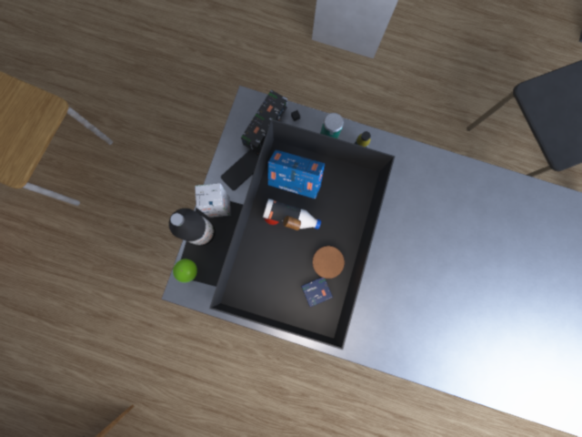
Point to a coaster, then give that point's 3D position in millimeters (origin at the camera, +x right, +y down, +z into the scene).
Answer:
(328,262), at (125, 146, 1217)

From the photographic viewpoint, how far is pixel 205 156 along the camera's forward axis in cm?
206.5

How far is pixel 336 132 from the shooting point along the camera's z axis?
121.1 centimetres

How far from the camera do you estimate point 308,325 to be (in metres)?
1.22

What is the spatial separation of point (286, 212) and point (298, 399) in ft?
3.92

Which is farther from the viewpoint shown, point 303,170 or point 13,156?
point 13,156

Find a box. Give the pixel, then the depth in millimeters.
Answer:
(316, 291), 1207 millimeters

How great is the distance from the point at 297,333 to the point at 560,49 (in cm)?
239.2

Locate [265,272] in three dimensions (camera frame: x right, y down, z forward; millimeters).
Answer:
(-87, 182, 1240)

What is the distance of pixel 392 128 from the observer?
2117mm

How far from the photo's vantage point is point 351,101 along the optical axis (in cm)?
213.6

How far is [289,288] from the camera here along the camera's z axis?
1.23 m

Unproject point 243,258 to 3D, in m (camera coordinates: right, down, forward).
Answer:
(-0.161, 0.134, 1.245)

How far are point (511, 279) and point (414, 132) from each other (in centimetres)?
110.8

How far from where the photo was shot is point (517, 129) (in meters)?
2.13

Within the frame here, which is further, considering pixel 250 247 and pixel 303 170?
pixel 250 247

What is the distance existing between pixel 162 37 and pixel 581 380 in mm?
2528

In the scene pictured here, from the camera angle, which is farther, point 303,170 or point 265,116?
point 265,116

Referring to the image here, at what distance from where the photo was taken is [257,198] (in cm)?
127.7
